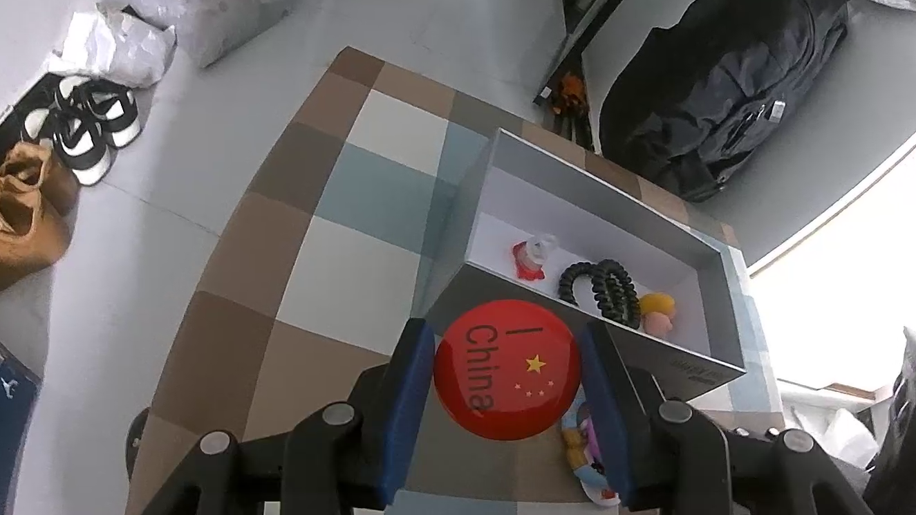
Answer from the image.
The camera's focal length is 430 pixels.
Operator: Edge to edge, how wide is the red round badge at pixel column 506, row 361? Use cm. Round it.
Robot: approximately 4 cm
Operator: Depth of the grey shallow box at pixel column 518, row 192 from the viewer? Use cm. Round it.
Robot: approximately 26 cm
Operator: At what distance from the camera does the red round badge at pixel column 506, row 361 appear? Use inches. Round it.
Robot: approximately 4 in
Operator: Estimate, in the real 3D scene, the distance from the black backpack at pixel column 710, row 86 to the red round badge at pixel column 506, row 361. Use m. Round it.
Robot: approximately 0.53 m
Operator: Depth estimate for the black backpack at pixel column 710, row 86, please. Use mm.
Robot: approximately 498 mm
